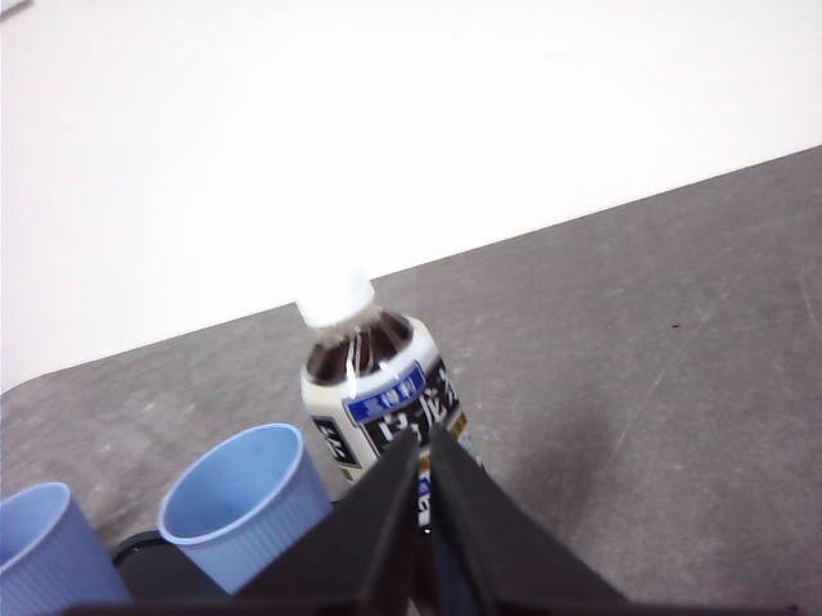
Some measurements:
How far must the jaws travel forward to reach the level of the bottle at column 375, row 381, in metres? Roughly 0.092 m.
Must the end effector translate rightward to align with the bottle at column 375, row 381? No.
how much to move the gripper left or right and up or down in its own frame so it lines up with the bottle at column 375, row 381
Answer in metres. Left 0.018 m and down 0.035 m.
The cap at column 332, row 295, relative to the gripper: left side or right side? Left.
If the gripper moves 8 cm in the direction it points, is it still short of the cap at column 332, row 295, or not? Yes.
